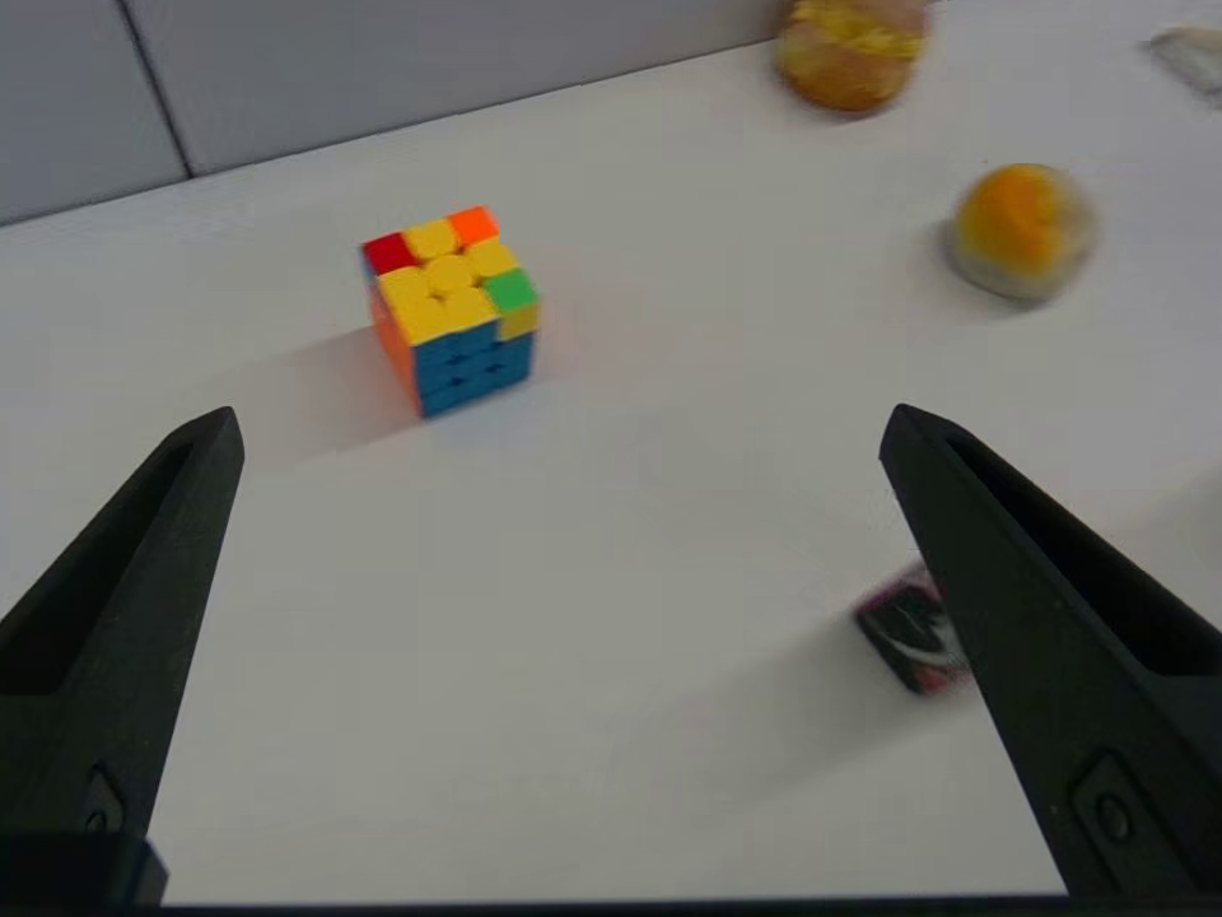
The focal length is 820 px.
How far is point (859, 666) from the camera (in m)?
0.320
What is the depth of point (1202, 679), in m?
0.073
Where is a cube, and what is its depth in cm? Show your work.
Location: (451, 288)
Opposite edges: (421, 224), (486, 392)
Apparent span = √((486 − 421)² + (392 − 224)²) = 180 px
True span ≈ 7.5 cm
Depth = focal length × true span / apparent span = 820 × 7.5 / 180 = 34.2 cm
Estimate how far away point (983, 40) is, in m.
0.495
